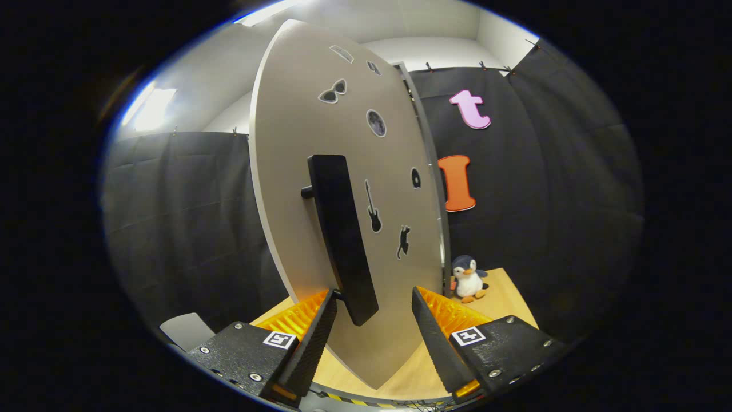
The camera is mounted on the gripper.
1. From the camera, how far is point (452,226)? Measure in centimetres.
Around 80 cm.
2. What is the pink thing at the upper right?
a letter t
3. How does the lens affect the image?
It gives a strongly curved fisheye view with black corners.
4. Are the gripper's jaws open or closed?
open
